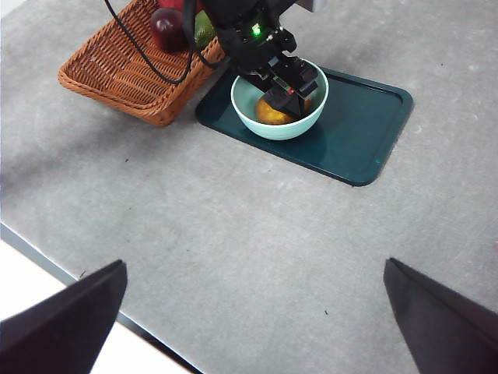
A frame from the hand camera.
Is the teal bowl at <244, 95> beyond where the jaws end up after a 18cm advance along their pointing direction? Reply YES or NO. YES
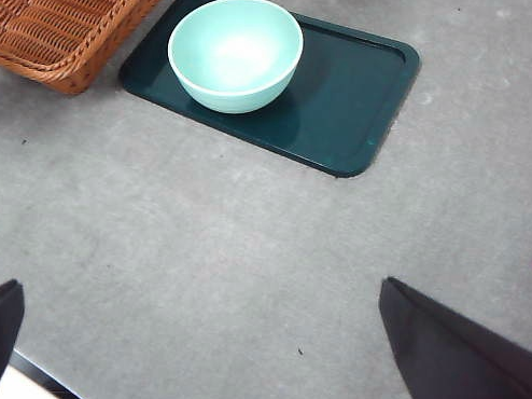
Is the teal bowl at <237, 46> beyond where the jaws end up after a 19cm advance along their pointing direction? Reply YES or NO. YES
